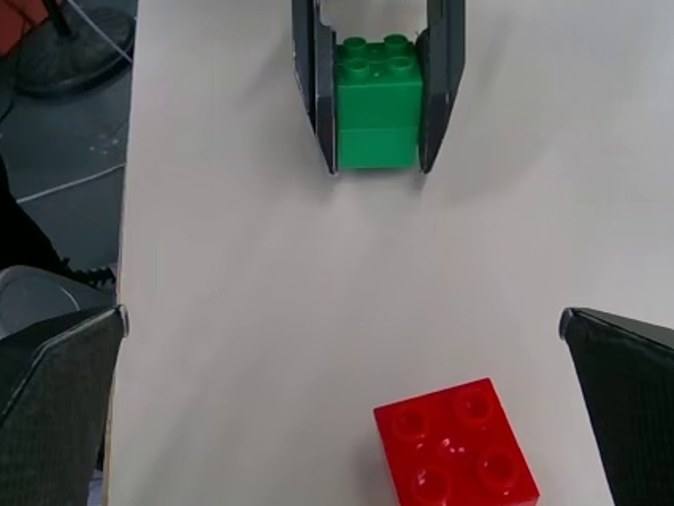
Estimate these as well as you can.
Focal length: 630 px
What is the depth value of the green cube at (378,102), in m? 0.224 m.
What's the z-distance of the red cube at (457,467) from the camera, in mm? 141 mm.
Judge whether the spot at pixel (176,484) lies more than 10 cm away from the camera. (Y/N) Y.
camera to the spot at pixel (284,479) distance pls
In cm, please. 17.7 cm.
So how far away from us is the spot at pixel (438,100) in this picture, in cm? 22.0 cm.
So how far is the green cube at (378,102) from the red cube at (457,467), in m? 0.131 m.
